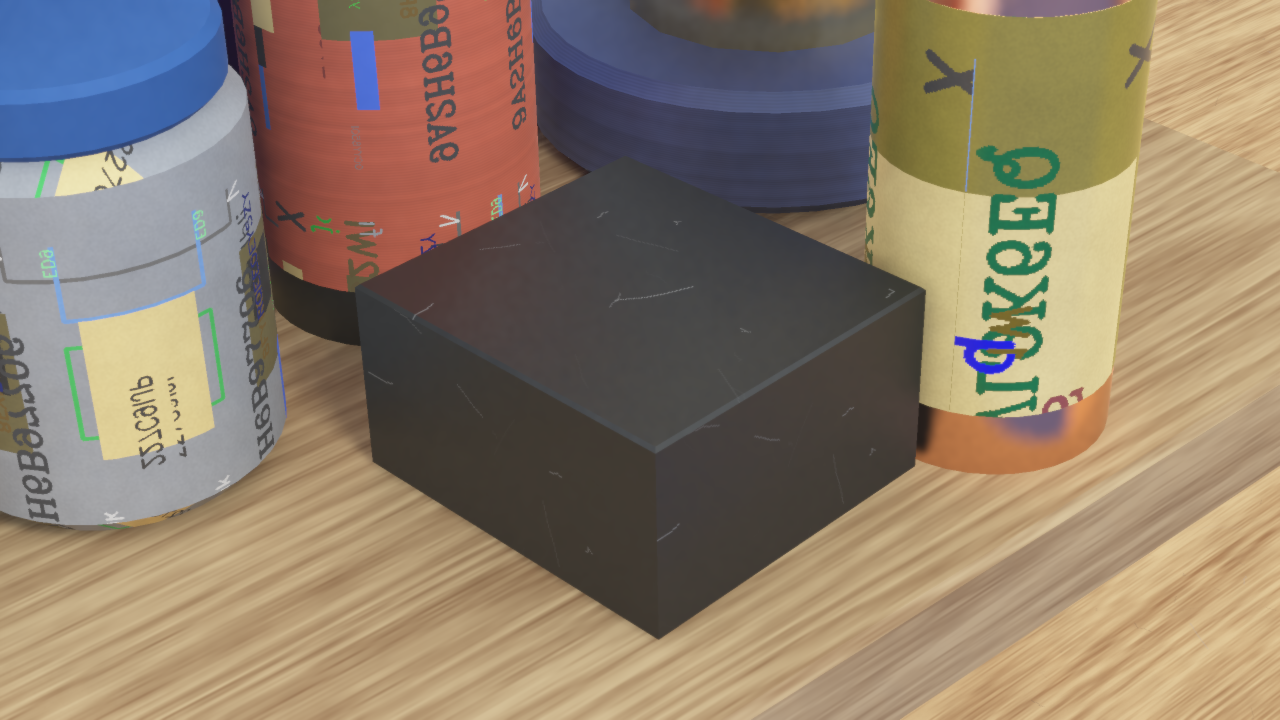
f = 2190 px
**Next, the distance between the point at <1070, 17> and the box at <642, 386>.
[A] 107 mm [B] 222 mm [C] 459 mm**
[A] 107 mm

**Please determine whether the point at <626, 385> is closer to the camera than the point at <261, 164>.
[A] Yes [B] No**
[A] Yes

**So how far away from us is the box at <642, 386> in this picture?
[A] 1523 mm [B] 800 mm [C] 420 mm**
[C] 420 mm

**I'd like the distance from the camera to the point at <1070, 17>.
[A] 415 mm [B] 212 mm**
[A] 415 mm

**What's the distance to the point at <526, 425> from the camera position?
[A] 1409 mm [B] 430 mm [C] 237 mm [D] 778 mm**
[B] 430 mm

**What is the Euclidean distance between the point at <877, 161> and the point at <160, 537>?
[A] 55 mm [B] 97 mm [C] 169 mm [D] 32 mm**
[C] 169 mm

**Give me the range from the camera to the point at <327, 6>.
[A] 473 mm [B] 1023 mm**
[A] 473 mm

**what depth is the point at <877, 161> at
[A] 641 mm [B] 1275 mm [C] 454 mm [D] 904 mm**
[C] 454 mm

